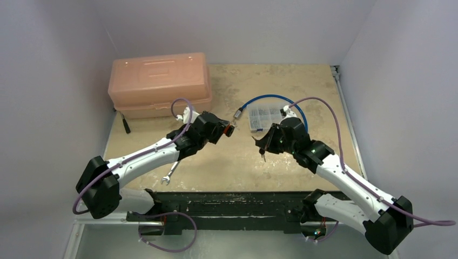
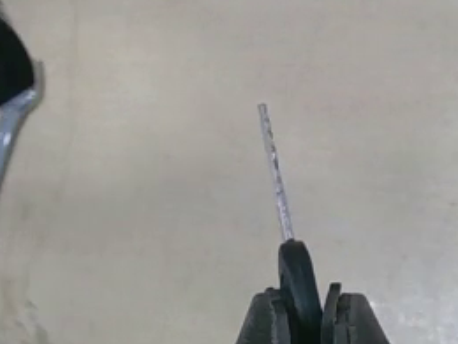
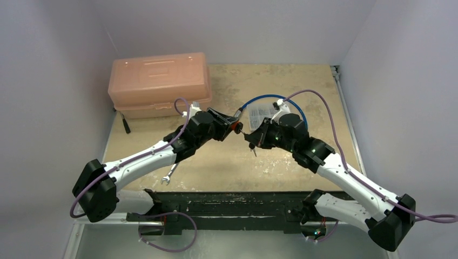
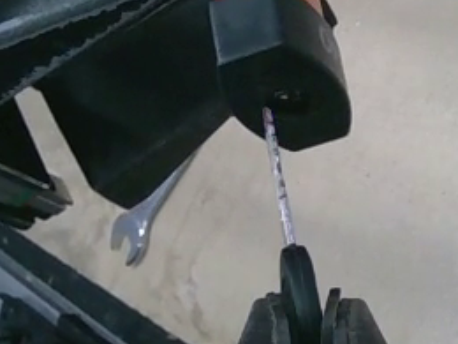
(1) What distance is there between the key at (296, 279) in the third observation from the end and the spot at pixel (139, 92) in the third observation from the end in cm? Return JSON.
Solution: {"estimate_cm": 26.9}
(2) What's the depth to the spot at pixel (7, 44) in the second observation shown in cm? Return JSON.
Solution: {"estimate_cm": 20.1}
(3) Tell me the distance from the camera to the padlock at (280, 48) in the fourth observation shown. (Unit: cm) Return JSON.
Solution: {"estimate_cm": 14.7}
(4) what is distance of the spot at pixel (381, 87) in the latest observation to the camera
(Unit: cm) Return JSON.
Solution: {"estimate_cm": 39.1}
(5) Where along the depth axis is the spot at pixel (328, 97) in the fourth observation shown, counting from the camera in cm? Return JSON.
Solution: {"estimate_cm": 16.2}
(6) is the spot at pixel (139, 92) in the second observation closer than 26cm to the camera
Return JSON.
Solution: {"estimate": false}
